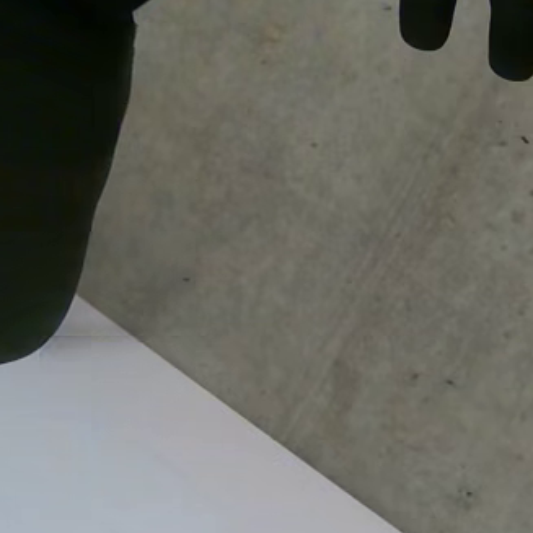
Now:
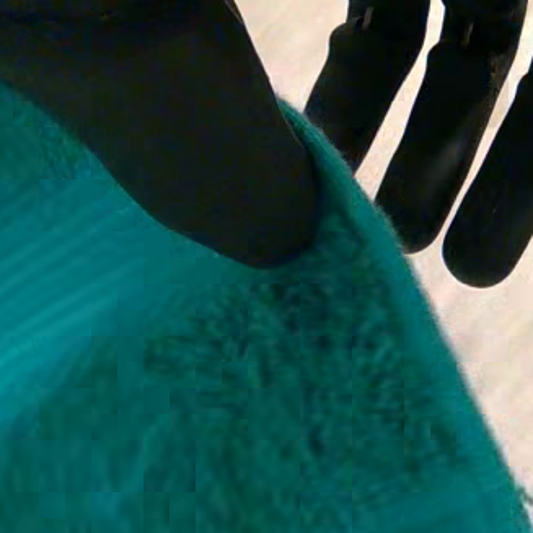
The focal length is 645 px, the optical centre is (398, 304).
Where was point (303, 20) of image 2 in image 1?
out of view
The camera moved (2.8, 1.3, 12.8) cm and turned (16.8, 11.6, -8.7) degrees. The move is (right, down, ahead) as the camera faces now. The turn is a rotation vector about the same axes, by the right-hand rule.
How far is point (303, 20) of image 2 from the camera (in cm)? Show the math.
In image 1: out of view, so can't triangulate
Depth ≈ 68.8 cm
